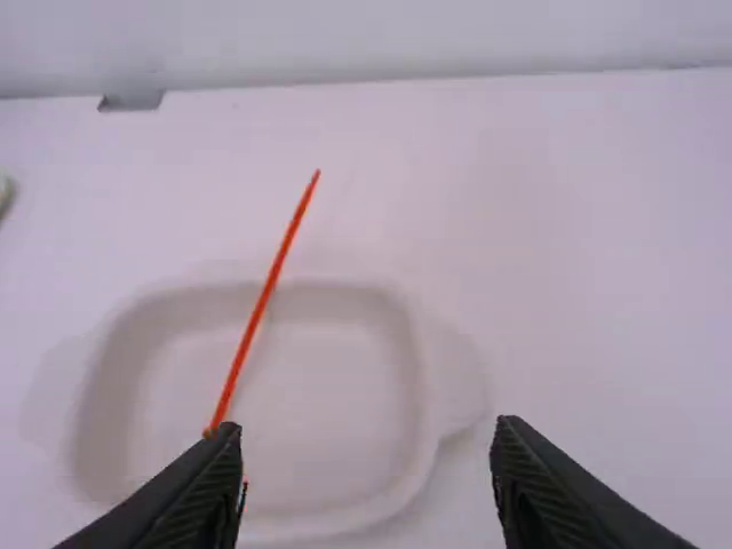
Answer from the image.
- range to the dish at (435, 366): 24.7 centimeters
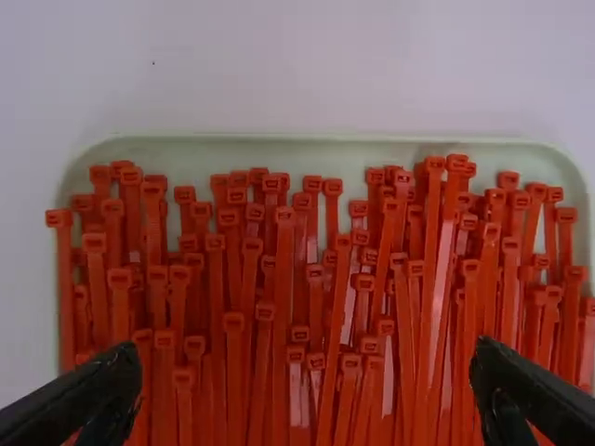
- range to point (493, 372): 8.4 centimeters
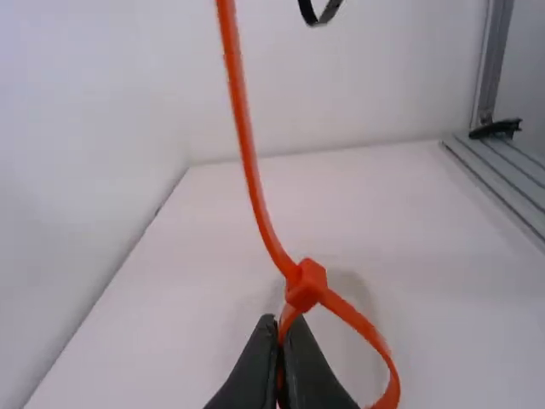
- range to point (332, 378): 6.0 centimeters
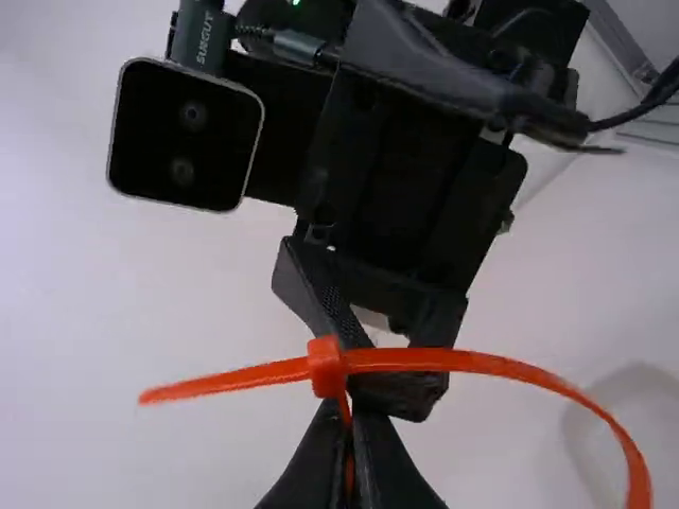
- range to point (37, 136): 70.9 centimeters
